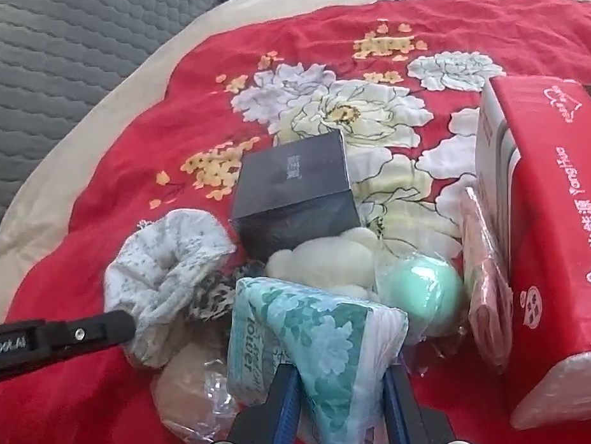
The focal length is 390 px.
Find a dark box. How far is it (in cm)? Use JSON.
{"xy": [294, 195], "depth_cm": 22.1}
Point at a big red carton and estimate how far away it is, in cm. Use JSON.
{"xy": [588, 247], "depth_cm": 12.8}
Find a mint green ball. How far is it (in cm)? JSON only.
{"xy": [421, 284], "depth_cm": 18.2}
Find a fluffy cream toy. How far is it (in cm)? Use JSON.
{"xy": [333, 265], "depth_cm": 21.9}
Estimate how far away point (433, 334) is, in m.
0.177
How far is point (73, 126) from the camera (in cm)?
61.0
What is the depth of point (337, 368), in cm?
11.5
